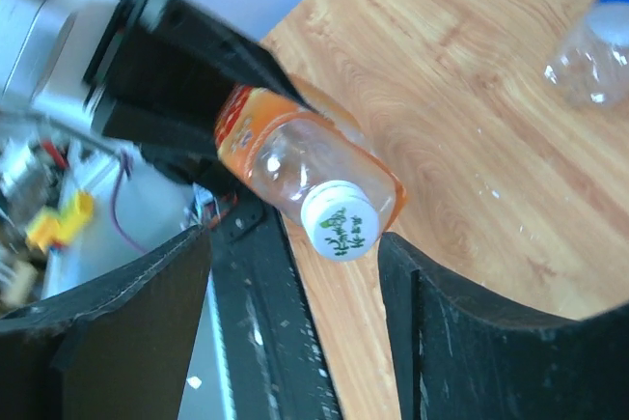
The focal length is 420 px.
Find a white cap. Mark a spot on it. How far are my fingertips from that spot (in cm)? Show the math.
Where the fingertips would meet: pixel (292, 236), depth ≈ 14.9 cm
White cap: pixel (340, 216), depth ≈ 16.6 cm
Forward = object depth - fingertip depth = 16.6 - 14.9 = 1.7 cm
Right of the fingertips ≈ 1.8 cm
Down from the fingertips ≈ -0.6 cm
Total distance = sqrt(forward^2 + right^2 + down^2) = sqrt(1.7^2 + 1.8^2 + (-0.6)^2) = 2.5 cm
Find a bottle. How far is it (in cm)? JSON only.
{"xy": [615, 43], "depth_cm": 30.1}
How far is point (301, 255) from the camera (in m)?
0.467
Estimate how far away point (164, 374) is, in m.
0.104
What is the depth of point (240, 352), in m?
0.455
